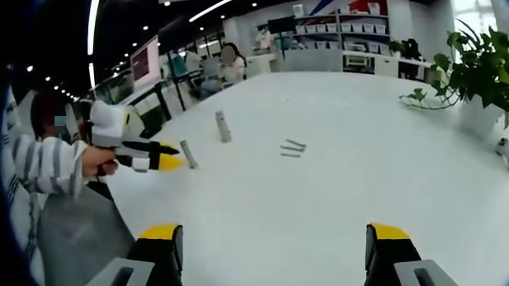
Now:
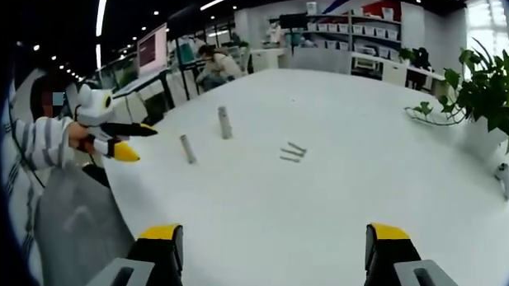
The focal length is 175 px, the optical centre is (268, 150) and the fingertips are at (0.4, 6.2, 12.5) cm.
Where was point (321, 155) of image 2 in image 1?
[319, 150]
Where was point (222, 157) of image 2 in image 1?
[222, 160]
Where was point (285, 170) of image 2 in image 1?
[285, 168]
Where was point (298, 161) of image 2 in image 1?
[298, 156]
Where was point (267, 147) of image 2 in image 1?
[266, 148]
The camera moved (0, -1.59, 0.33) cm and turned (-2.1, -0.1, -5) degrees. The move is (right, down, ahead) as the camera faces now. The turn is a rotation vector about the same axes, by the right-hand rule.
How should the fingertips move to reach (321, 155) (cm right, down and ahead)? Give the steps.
Match in image 1: (319, 150)
Lens distortion: small
With the camera's turn undone = (319, 150) rotated by (2.1, 0.1, 5) degrees = (319, 148)
Parallax in y = 148 − 155 = -7 px, too small to triangulate
Depth by eye ≈ 33.0 cm
Right of the camera ≈ 10.2 cm
Down from the camera ≈ 1.0 cm
Offset = (right, down, depth) − fingertips = (10.2, 1.0, 33.0) − (0.4, 6.2, 12.5) = (9.8, -5.2, 20.5) cm
Between the fingers? no
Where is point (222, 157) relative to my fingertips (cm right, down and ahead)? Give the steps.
Match in image 1: (222, 160)
Lens distortion: small
With the camera's turn undone = (222, 160) rotated by (2.1, 0.1, 5) degrees = (222, 150)
Parallax in y = 150 − 157 = -7 px, too small to triangulate
Depth by eye ≈ 35.4 cm
Right of the camera ≈ -9.6 cm
Down from the camera ≈ 1.6 cm
Offset = (right, down, depth) − fingertips = (-9.6, 1.6, 35.4) − (0.4, 6.2, 12.5) = (-10.0, -4.6, 22.9) cm
Between the fingers? no
